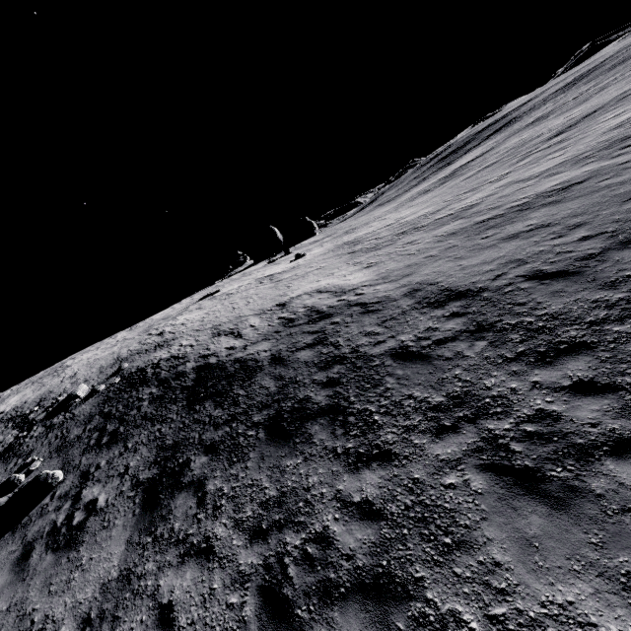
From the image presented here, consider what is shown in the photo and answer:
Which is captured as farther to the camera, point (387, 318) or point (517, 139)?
point (517, 139)

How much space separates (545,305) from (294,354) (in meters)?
8.05

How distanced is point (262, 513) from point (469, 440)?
4.39 metres

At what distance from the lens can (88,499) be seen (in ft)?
33.3

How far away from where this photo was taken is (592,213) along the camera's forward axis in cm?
971

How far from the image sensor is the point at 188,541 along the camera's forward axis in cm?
689

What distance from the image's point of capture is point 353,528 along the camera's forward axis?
17.1 feet

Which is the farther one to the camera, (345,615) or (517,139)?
(517,139)

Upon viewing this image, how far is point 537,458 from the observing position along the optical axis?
4.57 metres

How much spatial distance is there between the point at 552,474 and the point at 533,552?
1064mm

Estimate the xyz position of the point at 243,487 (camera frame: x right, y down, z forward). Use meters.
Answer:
(-1.73, 4.10, 7.53)

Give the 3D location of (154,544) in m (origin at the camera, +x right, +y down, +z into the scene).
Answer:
(-3.75, 5.34, 7.34)

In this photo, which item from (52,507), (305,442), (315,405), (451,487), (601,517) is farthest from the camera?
(52,507)

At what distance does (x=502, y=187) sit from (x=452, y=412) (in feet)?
58.7

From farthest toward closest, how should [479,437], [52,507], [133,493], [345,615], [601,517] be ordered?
[52,507] → [133,493] → [479,437] → [345,615] → [601,517]

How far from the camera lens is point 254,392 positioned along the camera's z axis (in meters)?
11.2

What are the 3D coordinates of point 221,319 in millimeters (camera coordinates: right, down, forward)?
(-6430, 303, 21547)

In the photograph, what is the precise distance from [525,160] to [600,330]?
2255 centimetres

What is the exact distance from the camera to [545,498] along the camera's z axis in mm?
4113

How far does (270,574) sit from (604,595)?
4.54 metres

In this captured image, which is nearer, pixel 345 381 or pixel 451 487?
pixel 451 487

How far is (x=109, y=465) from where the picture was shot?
1135cm

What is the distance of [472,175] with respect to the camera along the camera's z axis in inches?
1232
